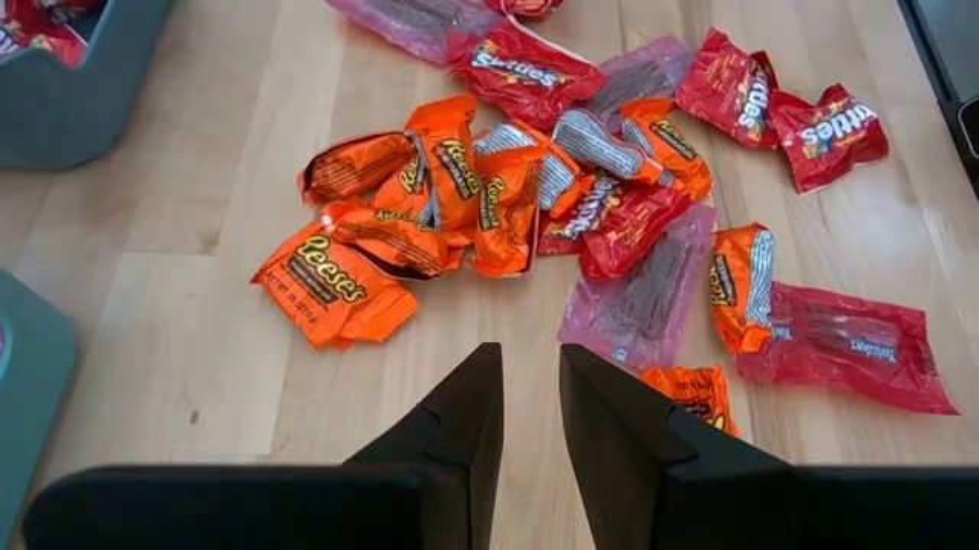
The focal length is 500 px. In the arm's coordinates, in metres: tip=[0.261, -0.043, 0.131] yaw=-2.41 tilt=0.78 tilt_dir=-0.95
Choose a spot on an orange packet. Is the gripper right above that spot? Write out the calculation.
Orange packet: pixel (329, 283)
Going straight down, the gripper lands at: (485, 439)
Gap right in the image ≈ -0.079 m
Gap up in the image ≈ 0.071 m
Image right, in the arm's axes = (cos(yaw), sin(yaw)) = (cos(-2.41), sin(-2.41)) = (-0.744, -0.668)
Image up, in the arm's axes = (-sin(yaw), cos(yaw)) = (0.668, -0.744)
Move = gap right × image right + gap up × image up = -0.079 × (-0.744, -0.668) + 0.071 × (0.668, -0.744) = (0.106, 0.000) m
New position = tip + move = (0.261, -0.043) + (0.106, 0.000) = (0.367, -0.043) m
Distance to move = √(0.106² + 0.000²) = 0.106 m
Lined up (within 0.02 m)? 0.106 ≥ 0.02, so no
